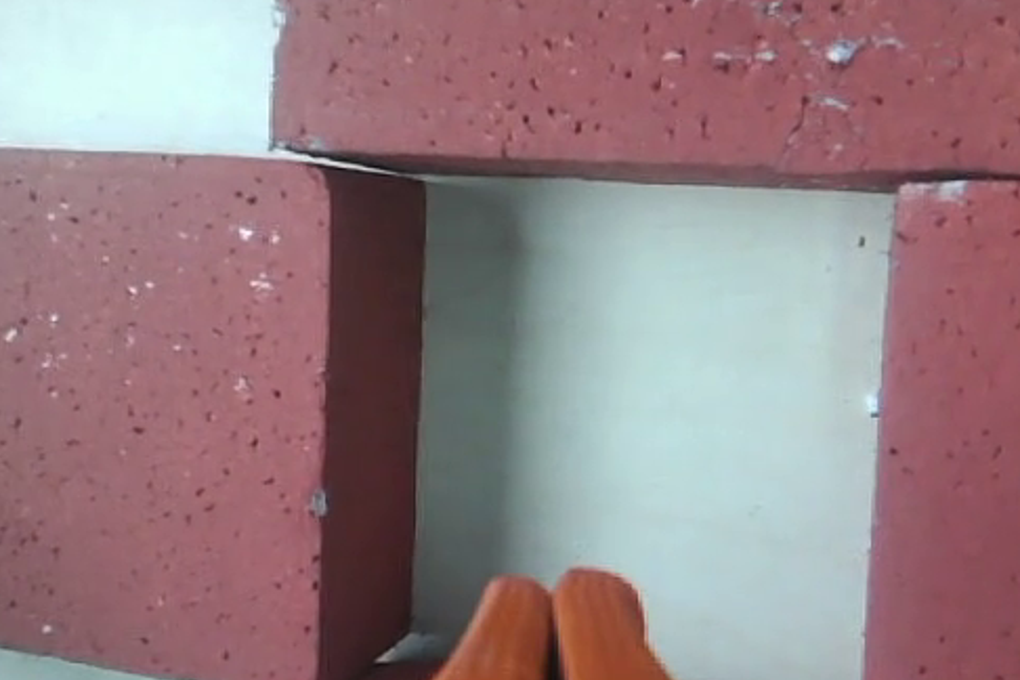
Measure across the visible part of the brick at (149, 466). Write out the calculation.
True span ~ 11.7 cm
Edges: (142, 671), (160, 157)
Span in the image = sqrt((160 - 142)**2 + (671 - 157)**2) = 514 px
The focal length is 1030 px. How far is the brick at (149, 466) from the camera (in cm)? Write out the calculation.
Depth = focal length * true span / span in the image = 1030 * 11.7 / 514 = 23.4 cm
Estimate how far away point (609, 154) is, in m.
0.200
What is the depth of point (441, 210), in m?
0.260
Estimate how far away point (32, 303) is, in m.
0.241
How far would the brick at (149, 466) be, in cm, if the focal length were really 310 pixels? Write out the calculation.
Depth = focal length * true span / span in the image = 310 * 11.7 / 514 = 7.1 cm
